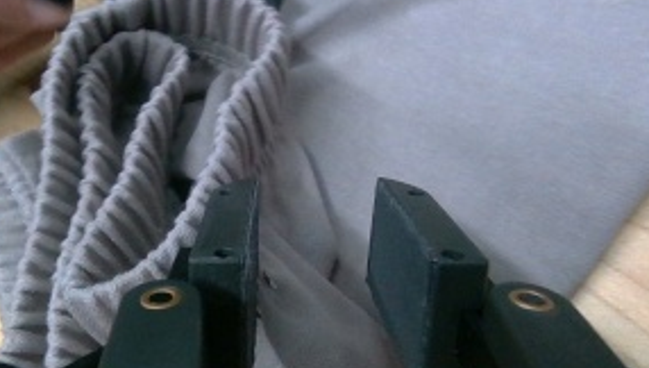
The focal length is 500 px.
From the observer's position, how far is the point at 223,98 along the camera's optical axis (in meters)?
0.155

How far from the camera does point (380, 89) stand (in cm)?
17.2

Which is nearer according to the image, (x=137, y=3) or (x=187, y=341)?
(x=187, y=341)

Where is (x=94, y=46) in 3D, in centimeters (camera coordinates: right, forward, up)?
(-7.0, 14.3, 4.2)

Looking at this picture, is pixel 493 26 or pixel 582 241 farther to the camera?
pixel 493 26

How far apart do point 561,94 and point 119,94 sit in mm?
133

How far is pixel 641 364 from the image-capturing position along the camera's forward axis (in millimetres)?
113

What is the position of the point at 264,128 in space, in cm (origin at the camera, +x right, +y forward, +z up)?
(-1.7, 13.7, 1.5)

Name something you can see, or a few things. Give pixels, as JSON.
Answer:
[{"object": "ribbed band", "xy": [139, 98]}]

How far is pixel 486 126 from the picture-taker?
14.5cm

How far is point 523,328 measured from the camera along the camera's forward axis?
0.065m

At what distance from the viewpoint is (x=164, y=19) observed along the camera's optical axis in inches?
5.99

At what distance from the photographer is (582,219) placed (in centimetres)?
13.3

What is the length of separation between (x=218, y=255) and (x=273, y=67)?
7.5 centimetres

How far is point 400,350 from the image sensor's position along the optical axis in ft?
0.284

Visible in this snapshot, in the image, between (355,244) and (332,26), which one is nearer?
(355,244)

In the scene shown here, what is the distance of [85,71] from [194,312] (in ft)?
0.341
